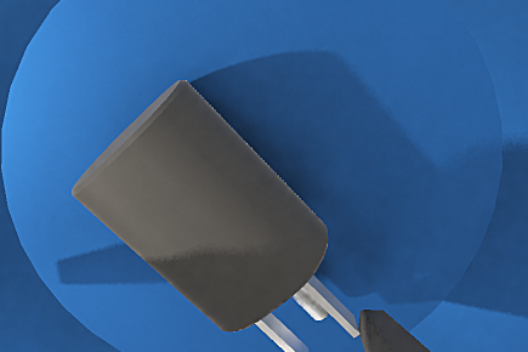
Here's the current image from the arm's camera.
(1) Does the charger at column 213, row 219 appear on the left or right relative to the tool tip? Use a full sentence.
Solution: The charger at column 213, row 219 is positioned to the gripper's right.
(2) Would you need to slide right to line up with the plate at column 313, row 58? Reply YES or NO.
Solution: YES
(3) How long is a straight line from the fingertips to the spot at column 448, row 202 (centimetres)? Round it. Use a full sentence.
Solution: From the fingertips, the distance to the spot at column 448, row 202 comes to 7 centimetres.
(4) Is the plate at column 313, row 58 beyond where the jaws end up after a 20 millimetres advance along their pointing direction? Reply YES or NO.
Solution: NO
